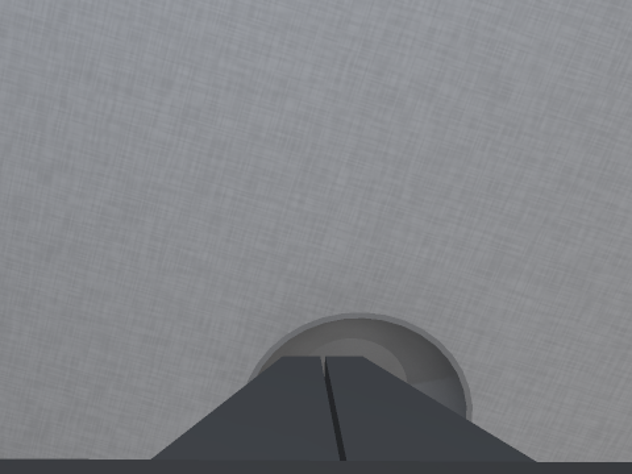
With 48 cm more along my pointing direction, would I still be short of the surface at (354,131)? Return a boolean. false
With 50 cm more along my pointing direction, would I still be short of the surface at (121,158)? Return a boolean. false
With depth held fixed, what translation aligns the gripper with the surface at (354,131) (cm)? right by 3.6 cm, up by 0.5 cm
